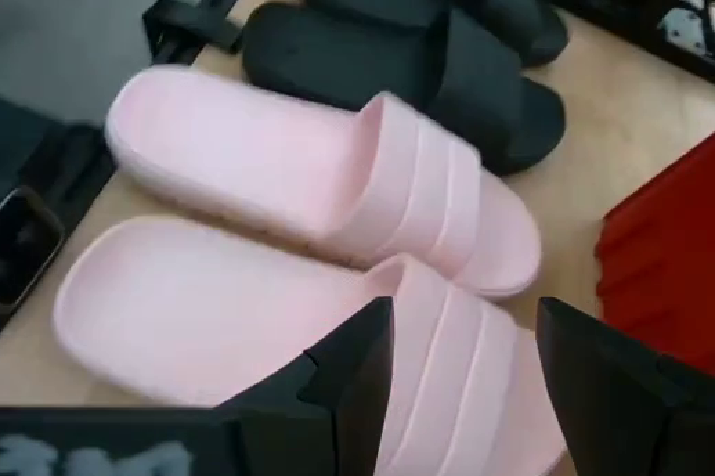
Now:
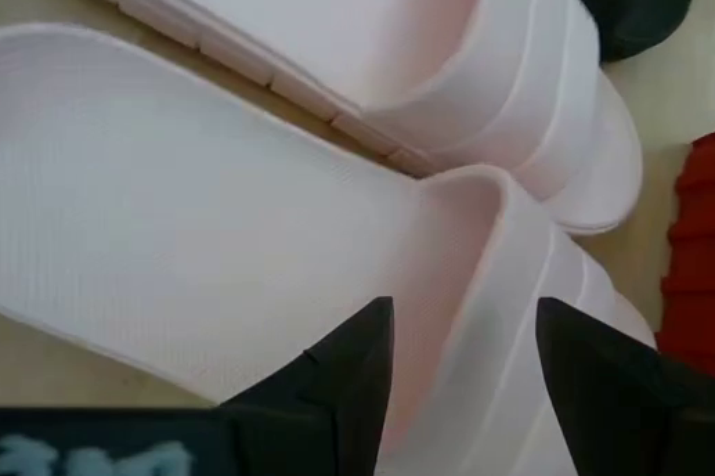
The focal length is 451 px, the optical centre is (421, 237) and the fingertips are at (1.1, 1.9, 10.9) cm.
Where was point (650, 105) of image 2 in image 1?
[558, 198]
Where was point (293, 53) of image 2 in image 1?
[276, 208]
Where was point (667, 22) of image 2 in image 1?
[552, 136]
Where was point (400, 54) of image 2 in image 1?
[341, 196]
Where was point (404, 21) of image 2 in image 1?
[342, 175]
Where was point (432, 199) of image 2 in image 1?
[375, 285]
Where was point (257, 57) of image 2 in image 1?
[256, 216]
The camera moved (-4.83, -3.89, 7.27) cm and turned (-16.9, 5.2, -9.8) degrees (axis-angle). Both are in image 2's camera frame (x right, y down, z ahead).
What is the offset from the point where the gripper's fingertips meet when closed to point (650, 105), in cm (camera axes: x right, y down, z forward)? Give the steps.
Same point in image 1: (558, 198)
Lens distortion: small
Without the rotation = (558, 198) rotated by (16.9, -5.2, 9.8) degrees = (538, 82)
Parallax in x = 538 - 650 = -112 px
Pixels from centre = 538 - 421 = 117 px
Depth = (focal length * move right - pixels from centre * move ahead) / parallax = (451 * (-4.83) - 117 * 7.27) / (-112) = (-2178.33 - 850.59) / (-112) = -3028.92 / (-112) = 27.0 cm
Right of the camera ~ 13.8 cm
Down from the camera ~ -8.0 cm
From the fingertips = (right, down, depth) - fingertips = (13.8, -8.0, 27.0) - (1.1, 1.9, 10.9) = (12.7, -9.9, 16.1) cm
If I closed now, would that point be between the fingertips? no
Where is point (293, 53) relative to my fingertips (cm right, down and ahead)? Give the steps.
Same point in image 1: (276, 208)
Lens distortion: small
Without the rotation = (276, 208) rotated by (16.9, -5.2, 9.8) degrees = (236, 33)
Parallax in x = 236 - 293 = -57 px
Pixels from centre = 236 - 421 = -185 px
Depth = (focal length * move right - pixels from centre * move ahead) / parallax = (451 * (-4.83) - (-185) * 7.27) / (-57) = (-2178.33 - (-1344.95)) / (-57) = -833.38 / (-57) = 14.6 cm
Right of the camera = (x - centre x) * depth / focal length = (293 - 421) * 14.6 / 451 = -4.1 cm
Down from the camera = (y - centre y) * depth / focal length = (53 - 237) * 14.6 / 451 = -6.0 cm
From the fingertips = (right, down, depth) - fingertips = (-4.1, -6.0, 14.6) - (1.1, 1.9, 10.9) = (-5.2, -7.9, 3.7) cm
If I closed now, would that point be between the fingertips? no
